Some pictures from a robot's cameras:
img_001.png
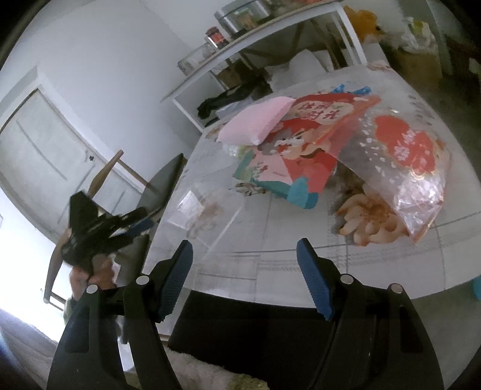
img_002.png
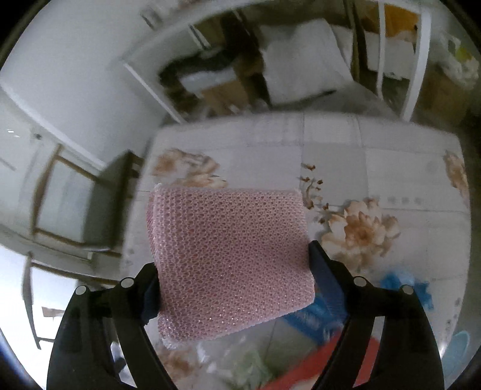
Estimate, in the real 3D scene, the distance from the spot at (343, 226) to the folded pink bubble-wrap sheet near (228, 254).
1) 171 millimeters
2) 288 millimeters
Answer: 1) 171 millimeters
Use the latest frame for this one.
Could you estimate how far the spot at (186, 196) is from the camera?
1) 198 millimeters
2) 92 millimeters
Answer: 2) 92 millimeters
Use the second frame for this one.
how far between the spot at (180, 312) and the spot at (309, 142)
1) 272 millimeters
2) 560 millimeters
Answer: 1) 272 millimeters
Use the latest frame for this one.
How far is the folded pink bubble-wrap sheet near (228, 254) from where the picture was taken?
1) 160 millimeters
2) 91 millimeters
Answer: 2) 91 millimeters
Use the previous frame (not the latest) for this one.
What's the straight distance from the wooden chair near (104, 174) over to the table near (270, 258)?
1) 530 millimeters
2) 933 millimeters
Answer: 2) 933 millimeters
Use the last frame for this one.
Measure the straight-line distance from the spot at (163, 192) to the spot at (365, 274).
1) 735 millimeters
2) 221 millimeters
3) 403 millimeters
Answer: 2) 221 millimeters
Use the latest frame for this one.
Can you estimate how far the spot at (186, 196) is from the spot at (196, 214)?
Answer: 10 millimeters
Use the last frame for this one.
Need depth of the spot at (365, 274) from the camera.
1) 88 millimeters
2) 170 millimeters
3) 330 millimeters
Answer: 2) 170 millimeters
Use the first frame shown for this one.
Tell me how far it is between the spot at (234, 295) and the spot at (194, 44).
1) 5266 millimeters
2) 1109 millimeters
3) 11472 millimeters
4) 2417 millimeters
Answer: 4) 2417 millimeters
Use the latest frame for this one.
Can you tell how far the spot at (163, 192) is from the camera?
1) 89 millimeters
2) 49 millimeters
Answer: 1) 89 millimeters
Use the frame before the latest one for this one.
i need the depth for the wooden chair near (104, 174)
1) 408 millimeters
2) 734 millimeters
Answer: 2) 734 millimeters
